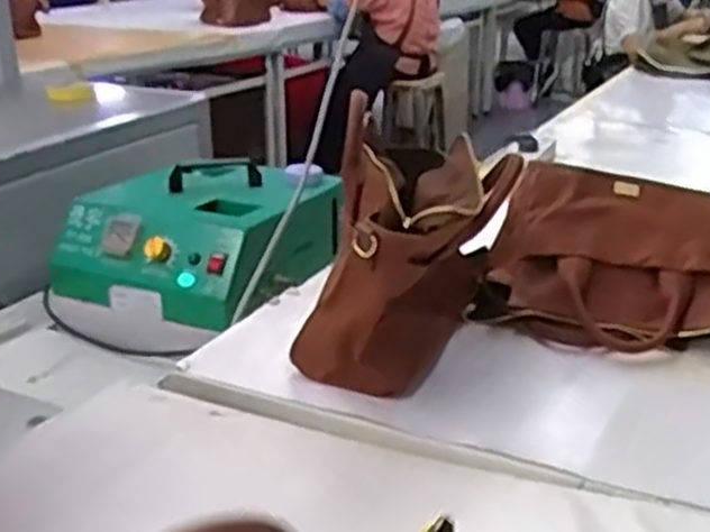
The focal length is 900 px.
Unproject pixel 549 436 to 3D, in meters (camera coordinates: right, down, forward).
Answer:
(0.168, 0.147, 0.769)

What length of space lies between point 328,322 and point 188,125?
102.8 centimetres

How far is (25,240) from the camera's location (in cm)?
138.8

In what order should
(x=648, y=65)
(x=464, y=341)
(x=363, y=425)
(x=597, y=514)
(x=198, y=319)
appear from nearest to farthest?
(x=597, y=514), (x=363, y=425), (x=464, y=341), (x=198, y=319), (x=648, y=65)

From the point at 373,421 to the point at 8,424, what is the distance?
0.37 m

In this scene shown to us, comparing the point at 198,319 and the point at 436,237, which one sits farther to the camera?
the point at 198,319

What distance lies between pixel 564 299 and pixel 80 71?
1904 mm

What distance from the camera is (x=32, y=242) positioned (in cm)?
140.0

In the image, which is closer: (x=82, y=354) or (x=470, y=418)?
(x=470, y=418)

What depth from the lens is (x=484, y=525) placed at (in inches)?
25.08

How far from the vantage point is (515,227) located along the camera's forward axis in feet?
3.34

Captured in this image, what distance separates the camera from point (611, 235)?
97.9 centimetres

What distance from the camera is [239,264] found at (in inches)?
46.03

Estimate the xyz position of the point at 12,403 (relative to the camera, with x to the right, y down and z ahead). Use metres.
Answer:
(-0.333, 0.134, 0.895)

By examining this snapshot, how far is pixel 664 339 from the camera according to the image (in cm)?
89.6

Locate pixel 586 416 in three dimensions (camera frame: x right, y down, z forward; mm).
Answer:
(207, 135, 793)

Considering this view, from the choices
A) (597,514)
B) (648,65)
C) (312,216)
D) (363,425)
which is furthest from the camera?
(648,65)

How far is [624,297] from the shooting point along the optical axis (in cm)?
94.7

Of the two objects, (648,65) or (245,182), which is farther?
(648,65)

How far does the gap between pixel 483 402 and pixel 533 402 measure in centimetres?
4.7

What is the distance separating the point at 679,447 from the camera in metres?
0.74

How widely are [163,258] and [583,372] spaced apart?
0.59 meters

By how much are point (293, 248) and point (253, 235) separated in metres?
0.13
